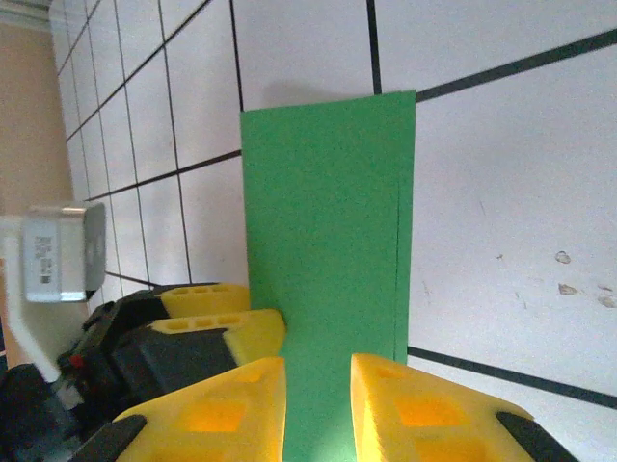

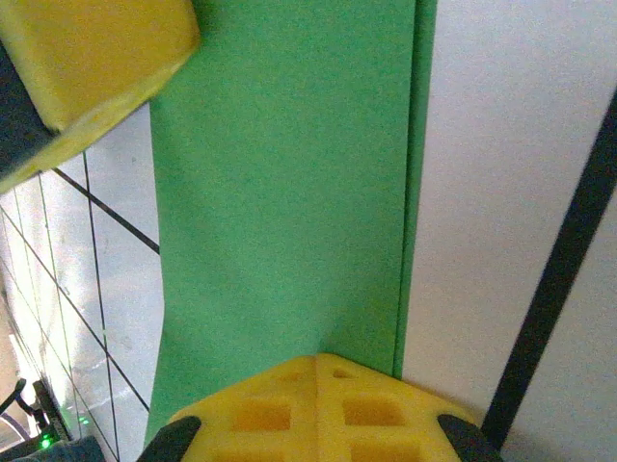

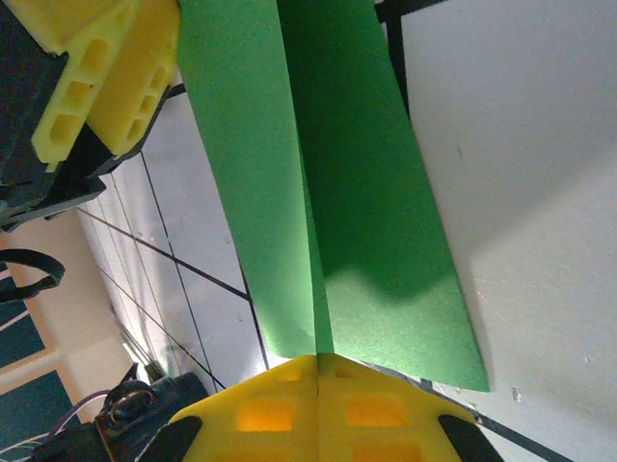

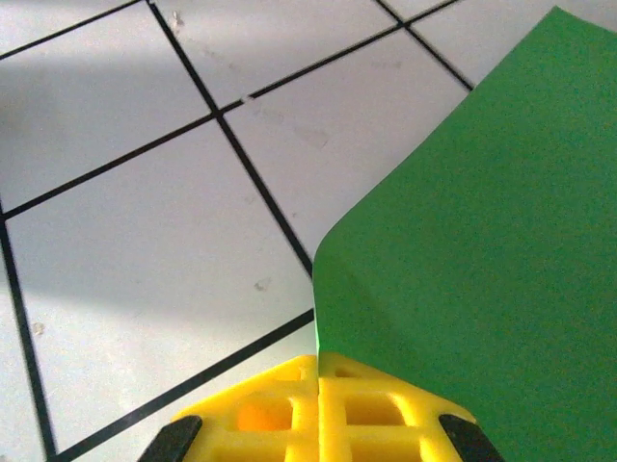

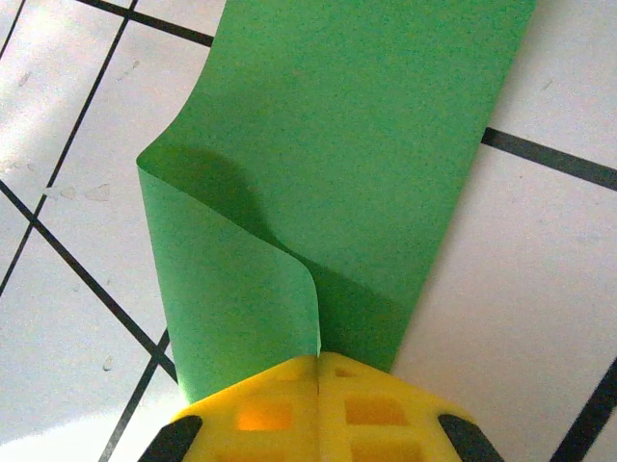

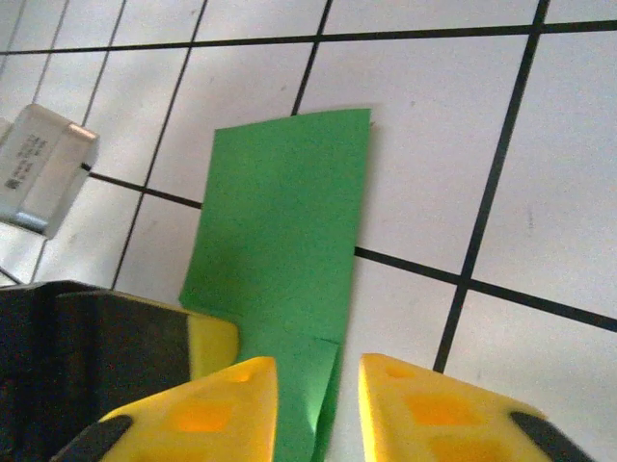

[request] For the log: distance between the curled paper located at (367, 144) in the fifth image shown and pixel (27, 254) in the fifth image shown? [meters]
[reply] around 0.160 m
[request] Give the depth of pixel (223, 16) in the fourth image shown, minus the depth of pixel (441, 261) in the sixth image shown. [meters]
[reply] 0.051 m
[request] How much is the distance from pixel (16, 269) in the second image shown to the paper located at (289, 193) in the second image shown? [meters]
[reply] around 0.481 m
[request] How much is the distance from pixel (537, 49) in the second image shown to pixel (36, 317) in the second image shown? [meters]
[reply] around 0.495 m
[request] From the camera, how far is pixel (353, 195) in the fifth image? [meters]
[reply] around 0.098 m
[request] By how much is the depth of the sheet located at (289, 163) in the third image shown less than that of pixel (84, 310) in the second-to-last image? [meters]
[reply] 0.030 m
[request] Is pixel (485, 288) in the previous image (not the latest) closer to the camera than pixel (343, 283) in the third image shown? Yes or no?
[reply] yes
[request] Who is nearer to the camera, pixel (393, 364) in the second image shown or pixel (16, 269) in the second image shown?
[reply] pixel (393, 364) in the second image shown
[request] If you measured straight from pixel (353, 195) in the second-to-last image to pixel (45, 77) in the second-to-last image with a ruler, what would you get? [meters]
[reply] around 0.179 m
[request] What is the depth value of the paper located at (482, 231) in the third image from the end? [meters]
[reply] around 0.135 m
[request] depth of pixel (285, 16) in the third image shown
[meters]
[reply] around 0.098 m
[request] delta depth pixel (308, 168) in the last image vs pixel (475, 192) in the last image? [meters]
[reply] around 0.040 m
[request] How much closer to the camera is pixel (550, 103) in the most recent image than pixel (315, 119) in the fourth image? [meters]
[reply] 0.027 m
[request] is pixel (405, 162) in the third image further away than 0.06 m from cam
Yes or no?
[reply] yes
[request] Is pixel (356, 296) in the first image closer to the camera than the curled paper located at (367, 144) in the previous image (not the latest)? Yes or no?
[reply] no
